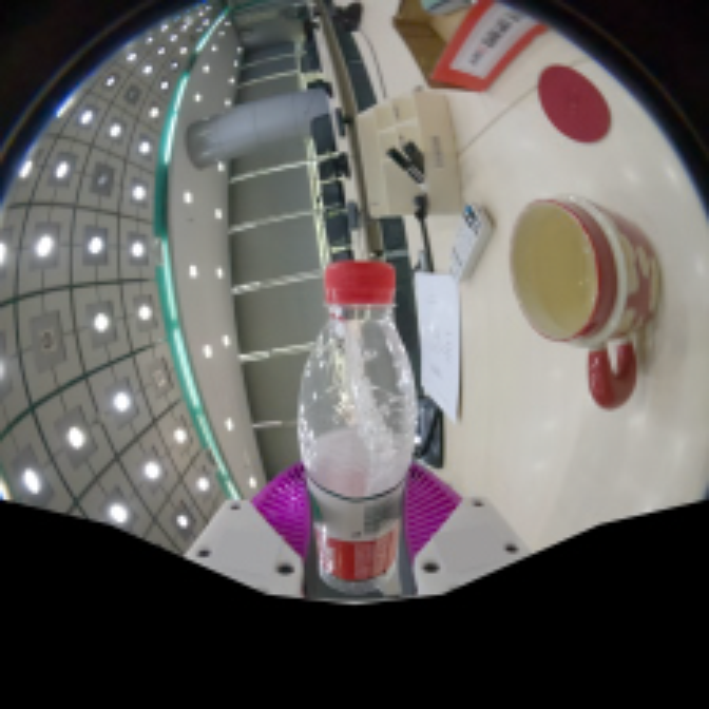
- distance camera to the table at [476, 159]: 1 foot
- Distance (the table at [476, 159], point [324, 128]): 11 feet
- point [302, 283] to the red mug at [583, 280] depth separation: 16 feet
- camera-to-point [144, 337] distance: 8 feet
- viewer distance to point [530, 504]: 1 foot
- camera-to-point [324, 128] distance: 8 feet
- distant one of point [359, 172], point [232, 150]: point [232, 150]
